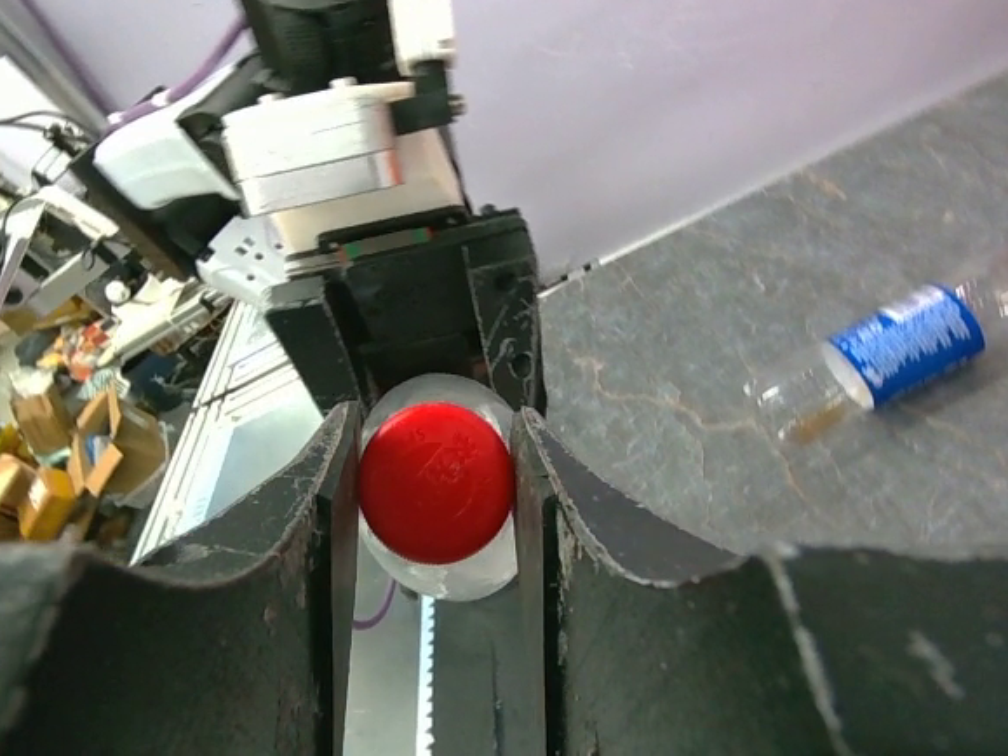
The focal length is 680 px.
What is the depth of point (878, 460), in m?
0.45
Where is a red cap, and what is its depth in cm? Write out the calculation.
Position in the image: (437, 490)
Endpoints: (436, 403), (436, 563)
Apparent size = 563 − 403 = 160 px
True size ≈ 3.1 cm
Distance = focal length × true size ÷ apparent size = 680 × 3.1 ÷ 160 = 13.2 cm
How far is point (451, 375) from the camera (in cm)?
24.7
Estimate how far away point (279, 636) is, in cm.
6.8
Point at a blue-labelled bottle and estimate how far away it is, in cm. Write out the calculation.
Position in the image: (921, 337)
Endpoints: (873, 313), (911, 389)
Apparent size = √((911 − 873)² + (389 − 313)²) = 85 px
True size ≈ 5.5 cm
Distance = focal length × true size ÷ apparent size = 680 × 5.5 ÷ 85 = 44.0 cm
